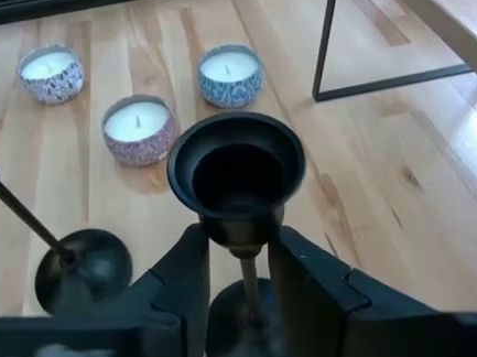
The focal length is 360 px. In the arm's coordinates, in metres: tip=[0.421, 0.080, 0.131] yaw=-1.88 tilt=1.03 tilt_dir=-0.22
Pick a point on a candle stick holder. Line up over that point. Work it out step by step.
Candle stick holder: pixel (236, 177)
Going straight down, the gripper lands at: (260, 347)
Offset right in the picture ~ -0.001 m
Offset up in the picture ~ 0.010 m
Picture right, in the arm's axes = (cos(yaw), sin(yaw)) = (cos(-1.88), sin(-1.88)) = (-0.304, -0.953)
Picture up, in the arm's axes = (-sin(yaw), cos(yaw)) = (0.953, -0.304)
Move = offset right * picture right + offset up * picture up = -0.001 * (-0.304, -0.953) + 0.010 * (0.953, -0.304) = (0.010, -0.002) m
New position = tip + move = (0.421, 0.080) + (0.010, -0.002) = (0.431, 0.078) m
Distance to move = sqrt(0.010**2 + (-0.002)**2) = 0.010 m
Lined up already (within 0.02 m)? 0.010 < 0.02, so yes
